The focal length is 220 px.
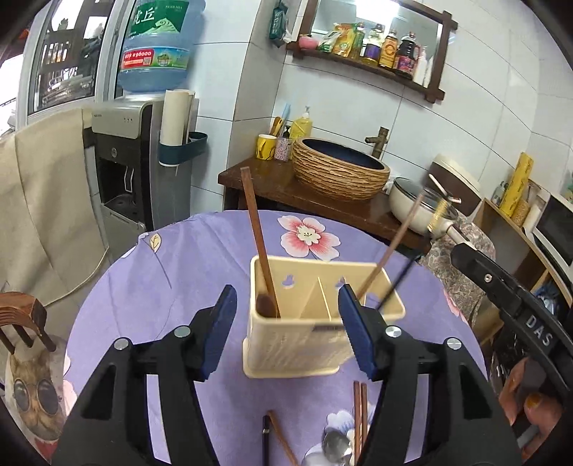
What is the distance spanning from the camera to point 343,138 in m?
0.99

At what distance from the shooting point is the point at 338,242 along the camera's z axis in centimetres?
53.4

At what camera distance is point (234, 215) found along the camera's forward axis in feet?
1.65

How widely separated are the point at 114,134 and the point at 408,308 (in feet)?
3.05

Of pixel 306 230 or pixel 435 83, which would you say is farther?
pixel 435 83

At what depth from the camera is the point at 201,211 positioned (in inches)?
36.51

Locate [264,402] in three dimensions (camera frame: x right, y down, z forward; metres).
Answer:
(-0.027, 0.209, 0.210)

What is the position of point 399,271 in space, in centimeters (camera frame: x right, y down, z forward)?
(27.4, 9.6, 47.6)

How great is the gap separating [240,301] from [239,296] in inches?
0.40

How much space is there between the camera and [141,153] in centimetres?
52.4

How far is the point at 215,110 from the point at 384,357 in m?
0.84

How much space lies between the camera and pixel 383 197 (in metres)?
0.91

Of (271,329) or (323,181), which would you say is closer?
(271,329)

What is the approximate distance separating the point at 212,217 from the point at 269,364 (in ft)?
1.15

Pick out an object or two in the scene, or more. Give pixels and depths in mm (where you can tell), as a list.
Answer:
- wooden spoon (263, 265): 195 mm
- single brown stick (283, 439)
- cream utensil holder (324, 323): 159 mm
- brown chopstick (392, 247): 221 mm
- metal spoon (337, 448)
- purple flowered tablecloth (201, 257): 382 mm

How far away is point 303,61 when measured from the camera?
0.84 metres

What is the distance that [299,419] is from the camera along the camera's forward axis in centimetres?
19.8

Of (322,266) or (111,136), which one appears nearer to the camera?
(322,266)
